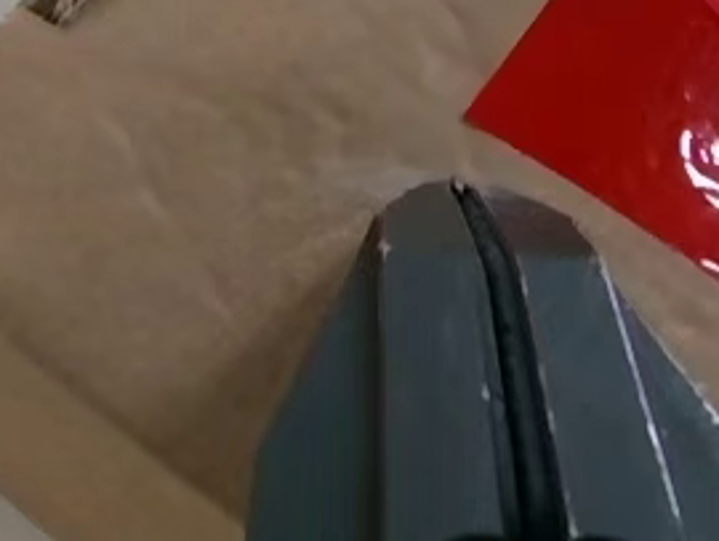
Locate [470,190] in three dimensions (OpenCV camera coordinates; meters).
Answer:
(0.011, -0.008, 0.104)

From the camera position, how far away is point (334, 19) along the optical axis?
0.119m

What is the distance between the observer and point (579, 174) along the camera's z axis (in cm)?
11.8

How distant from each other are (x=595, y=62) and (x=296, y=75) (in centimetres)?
3.8

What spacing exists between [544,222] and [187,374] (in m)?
0.035

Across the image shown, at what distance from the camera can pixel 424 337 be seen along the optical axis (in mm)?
72

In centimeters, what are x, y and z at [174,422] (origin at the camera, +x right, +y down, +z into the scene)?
(-1.6, 1.3, 9.3)

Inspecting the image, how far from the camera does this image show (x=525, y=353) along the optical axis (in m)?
0.072

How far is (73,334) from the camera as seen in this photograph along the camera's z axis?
95 mm

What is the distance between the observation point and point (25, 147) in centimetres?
10.2

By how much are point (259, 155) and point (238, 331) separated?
2.0 cm

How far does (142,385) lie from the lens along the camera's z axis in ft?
0.308

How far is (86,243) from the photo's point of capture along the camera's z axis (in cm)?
9.9

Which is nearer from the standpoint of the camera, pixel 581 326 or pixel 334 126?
pixel 581 326

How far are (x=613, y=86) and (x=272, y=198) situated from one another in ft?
0.152

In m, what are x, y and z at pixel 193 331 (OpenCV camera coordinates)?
(-0.015, 0.005, 0.097)

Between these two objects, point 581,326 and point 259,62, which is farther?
point 259,62

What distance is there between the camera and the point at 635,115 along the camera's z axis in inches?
4.87

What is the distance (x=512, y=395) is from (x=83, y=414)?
4.3 centimetres

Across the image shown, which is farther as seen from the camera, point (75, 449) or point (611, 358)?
point (75, 449)
